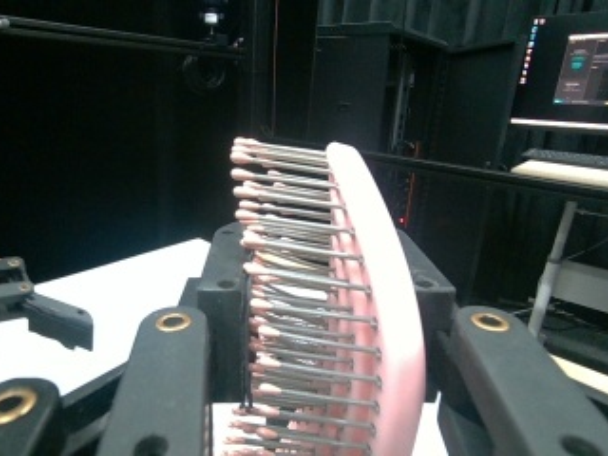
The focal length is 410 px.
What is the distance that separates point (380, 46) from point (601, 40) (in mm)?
655

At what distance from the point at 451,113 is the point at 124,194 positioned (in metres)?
1.36

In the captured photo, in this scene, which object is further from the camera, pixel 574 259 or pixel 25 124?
pixel 574 259

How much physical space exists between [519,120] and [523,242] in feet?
1.65

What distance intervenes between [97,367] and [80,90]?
1.00 metres

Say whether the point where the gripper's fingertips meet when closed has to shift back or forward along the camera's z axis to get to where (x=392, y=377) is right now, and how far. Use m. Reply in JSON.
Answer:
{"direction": "back", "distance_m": 0.040}

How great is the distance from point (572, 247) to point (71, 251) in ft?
5.91

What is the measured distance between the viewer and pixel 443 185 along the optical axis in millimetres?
1875

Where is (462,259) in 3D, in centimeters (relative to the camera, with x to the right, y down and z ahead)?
(64.3, 12.8, 174.2)

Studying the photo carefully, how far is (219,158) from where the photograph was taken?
5.062 ft

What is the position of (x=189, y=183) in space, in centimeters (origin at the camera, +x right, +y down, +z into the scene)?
(-42.0, -16.2, 147.5)

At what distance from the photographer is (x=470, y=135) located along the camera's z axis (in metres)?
1.66

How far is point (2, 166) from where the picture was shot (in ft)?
3.31

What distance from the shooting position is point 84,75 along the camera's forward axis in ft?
3.62

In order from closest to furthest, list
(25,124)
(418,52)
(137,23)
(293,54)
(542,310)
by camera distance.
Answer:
(25,124) < (137,23) < (293,54) < (542,310) < (418,52)

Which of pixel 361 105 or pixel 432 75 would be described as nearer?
pixel 361 105

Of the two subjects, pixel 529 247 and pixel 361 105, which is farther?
pixel 529 247

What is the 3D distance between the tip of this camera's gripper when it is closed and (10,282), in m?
0.20

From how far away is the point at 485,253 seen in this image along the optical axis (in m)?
1.68

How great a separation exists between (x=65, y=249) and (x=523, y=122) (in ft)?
5.14

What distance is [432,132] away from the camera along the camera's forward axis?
1.93 m

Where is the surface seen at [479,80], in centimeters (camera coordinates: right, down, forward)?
(66.0, -55.7, 161.3)

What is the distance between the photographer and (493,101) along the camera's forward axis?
1533 mm

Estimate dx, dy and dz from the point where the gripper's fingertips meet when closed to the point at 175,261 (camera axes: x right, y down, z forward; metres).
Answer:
(-0.191, 0.043, 0.490)

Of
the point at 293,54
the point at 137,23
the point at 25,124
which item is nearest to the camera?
the point at 25,124

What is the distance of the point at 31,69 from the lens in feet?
3.28

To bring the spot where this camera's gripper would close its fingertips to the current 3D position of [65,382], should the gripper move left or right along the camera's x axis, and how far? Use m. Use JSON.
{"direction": "left", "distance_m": 0.209}
